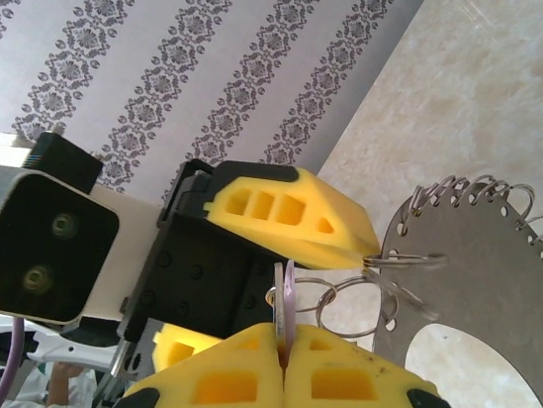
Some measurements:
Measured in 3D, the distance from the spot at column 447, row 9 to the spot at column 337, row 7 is 8.0 in.
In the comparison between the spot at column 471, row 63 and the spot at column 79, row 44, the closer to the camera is the spot at column 471, row 63.
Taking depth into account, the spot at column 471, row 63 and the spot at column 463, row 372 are 16.6 in apart.
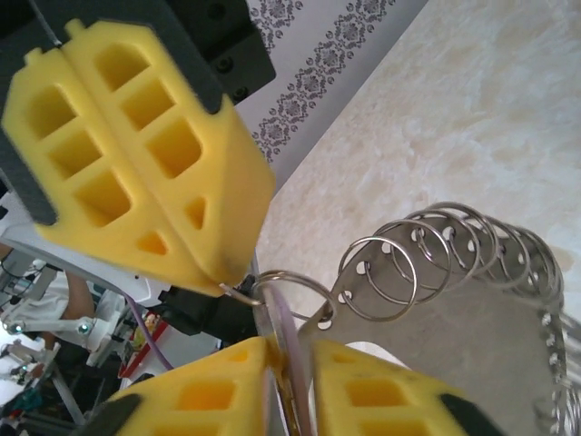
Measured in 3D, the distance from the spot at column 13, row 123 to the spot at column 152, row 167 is 1.4 in.
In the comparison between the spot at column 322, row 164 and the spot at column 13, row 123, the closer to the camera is the spot at column 13, row 123.
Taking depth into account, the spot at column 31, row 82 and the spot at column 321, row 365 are 3.6 in apart.
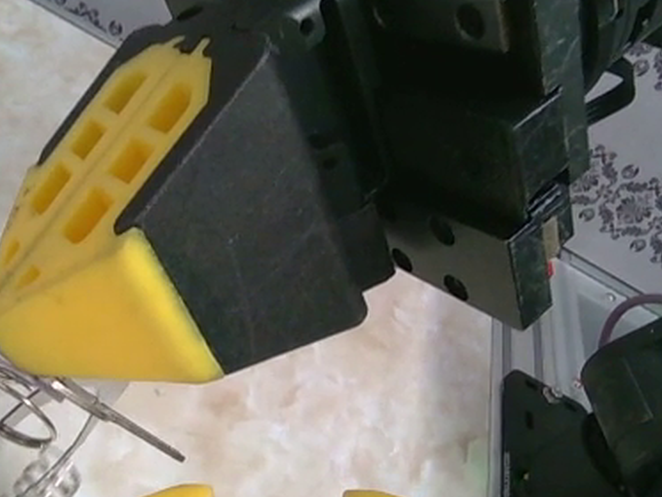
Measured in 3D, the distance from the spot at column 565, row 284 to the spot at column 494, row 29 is 23.0 in.
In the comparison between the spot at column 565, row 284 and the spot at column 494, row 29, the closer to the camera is the spot at column 494, row 29.
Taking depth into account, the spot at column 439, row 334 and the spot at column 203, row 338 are 16.4 in apart.
